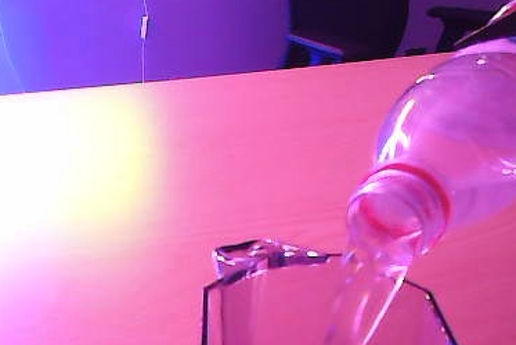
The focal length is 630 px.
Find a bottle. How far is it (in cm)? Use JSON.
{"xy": [459, 148], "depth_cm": 22.0}
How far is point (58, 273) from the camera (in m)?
0.397
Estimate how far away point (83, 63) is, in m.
1.844
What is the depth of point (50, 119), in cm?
63.0
